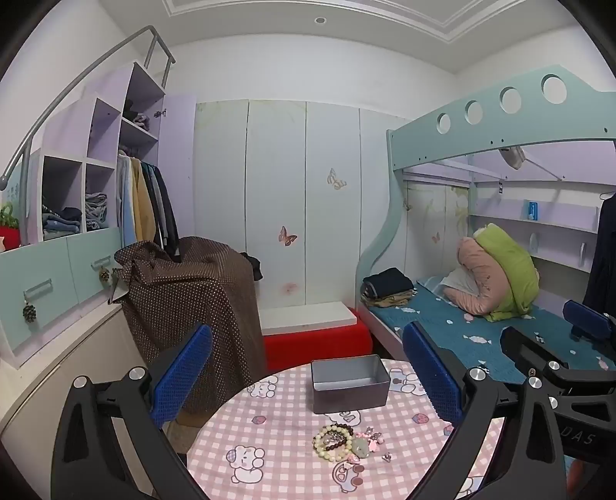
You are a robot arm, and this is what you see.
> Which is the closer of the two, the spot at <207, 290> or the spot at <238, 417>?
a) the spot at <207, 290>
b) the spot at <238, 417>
b
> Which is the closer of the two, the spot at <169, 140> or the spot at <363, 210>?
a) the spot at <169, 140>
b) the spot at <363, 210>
a
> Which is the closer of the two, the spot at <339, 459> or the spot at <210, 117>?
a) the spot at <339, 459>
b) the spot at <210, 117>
a
